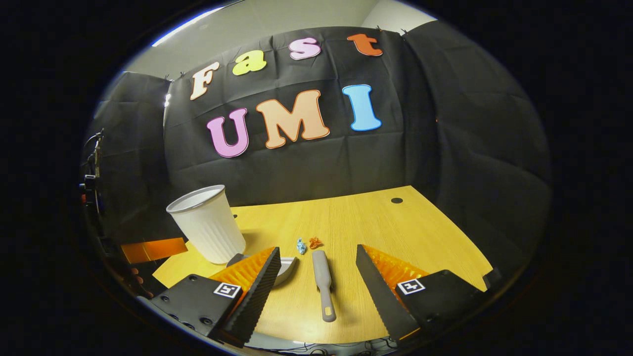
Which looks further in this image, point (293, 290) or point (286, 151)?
point (286, 151)

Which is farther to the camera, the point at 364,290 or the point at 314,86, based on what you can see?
the point at 314,86

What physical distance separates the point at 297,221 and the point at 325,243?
17.6 centimetres

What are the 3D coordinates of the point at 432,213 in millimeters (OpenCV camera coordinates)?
(413, 79, 447)

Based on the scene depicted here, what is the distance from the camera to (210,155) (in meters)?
0.704

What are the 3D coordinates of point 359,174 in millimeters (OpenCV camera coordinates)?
(209, -100, 705)

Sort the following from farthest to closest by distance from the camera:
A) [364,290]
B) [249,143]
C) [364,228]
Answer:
[249,143] > [364,228] > [364,290]

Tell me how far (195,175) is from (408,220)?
3.490ft

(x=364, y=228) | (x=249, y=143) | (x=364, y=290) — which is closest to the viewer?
(x=364, y=290)

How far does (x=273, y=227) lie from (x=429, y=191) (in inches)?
31.99

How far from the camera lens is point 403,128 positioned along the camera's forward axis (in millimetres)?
595

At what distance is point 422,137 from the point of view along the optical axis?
60.4 centimetres

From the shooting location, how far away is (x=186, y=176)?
2.502 ft

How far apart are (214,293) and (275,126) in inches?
27.63

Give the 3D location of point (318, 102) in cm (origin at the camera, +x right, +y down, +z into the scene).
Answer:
(2.3, -43.1, 57.6)

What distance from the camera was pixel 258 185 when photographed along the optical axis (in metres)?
0.765

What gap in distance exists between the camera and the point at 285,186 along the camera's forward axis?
2.480ft

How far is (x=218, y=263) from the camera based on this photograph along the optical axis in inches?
14.65

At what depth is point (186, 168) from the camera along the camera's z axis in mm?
742

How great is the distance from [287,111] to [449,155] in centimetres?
80.9

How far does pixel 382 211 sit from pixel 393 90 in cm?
60.5

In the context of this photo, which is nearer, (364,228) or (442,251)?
(442,251)

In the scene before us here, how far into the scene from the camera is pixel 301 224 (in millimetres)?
566
